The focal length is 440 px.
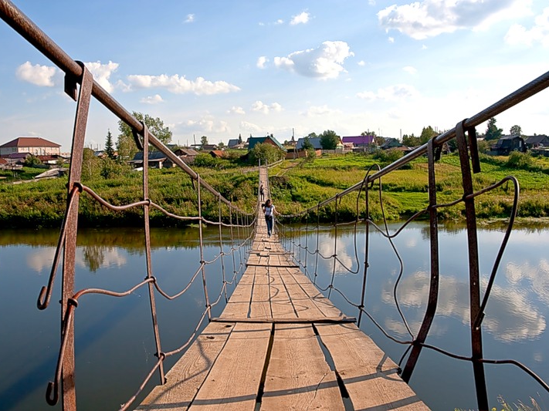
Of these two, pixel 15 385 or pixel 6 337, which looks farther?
pixel 6 337

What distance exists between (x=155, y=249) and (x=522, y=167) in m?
19.5

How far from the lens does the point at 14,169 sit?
3632 centimetres

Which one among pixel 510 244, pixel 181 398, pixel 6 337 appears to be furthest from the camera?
pixel 510 244

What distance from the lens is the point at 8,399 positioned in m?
4.89

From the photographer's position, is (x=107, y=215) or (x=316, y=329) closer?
(x=316, y=329)

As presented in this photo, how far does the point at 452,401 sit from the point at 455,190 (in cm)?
1478

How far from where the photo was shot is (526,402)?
440cm

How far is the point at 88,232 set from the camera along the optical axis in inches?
604

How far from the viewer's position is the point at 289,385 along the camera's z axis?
147 centimetres

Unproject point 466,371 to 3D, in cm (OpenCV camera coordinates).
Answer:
(217, 188, 508)

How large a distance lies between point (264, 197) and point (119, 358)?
10797 mm

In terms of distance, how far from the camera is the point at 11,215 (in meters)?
17.4

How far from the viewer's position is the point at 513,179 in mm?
1027

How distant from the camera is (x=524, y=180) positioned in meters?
20.3

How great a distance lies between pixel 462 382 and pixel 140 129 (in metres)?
4.74

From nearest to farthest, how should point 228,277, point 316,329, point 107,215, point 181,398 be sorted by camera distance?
point 181,398 < point 316,329 < point 228,277 < point 107,215

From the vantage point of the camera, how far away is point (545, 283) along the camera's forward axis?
7.86 m

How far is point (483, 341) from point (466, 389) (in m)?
1.14

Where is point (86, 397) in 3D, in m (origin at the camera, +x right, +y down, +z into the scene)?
(-2.04, 2.08, 4.74)

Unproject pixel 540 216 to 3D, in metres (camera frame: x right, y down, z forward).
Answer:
(9.34, 0.38, 15.90)

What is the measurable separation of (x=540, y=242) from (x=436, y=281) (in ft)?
39.4
